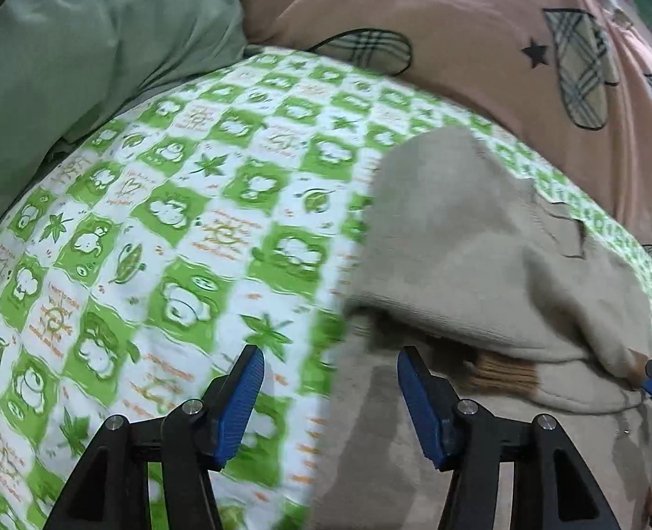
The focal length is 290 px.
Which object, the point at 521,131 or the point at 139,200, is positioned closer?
the point at 139,200

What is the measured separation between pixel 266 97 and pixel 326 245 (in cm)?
16.8

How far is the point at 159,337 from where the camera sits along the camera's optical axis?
113 millimetres

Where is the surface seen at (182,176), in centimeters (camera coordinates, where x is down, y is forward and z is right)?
(-6.1, 17.2, -9.8)

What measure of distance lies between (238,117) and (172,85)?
4.14 inches

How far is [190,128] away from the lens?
0.196 m

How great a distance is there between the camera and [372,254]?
14.5 centimetres

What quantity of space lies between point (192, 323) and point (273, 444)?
6.6 centimetres

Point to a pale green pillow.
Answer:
[69, 58]

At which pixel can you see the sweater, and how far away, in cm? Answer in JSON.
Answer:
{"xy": [467, 243], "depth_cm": 14.5}

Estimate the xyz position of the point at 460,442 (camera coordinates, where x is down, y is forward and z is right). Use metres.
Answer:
(0.048, 0.061, 0.036)

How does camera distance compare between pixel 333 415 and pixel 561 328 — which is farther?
pixel 561 328

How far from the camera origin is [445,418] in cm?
6.8

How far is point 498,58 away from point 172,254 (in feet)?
1.341

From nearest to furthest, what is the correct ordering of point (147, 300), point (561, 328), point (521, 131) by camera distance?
point (147, 300), point (561, 328), point (521, 131)

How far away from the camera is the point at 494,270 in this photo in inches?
5.54

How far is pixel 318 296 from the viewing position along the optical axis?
149 mm

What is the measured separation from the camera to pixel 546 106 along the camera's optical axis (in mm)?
266

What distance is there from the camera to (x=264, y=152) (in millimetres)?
197

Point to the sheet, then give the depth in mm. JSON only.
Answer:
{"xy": [175, 225], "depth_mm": 149}
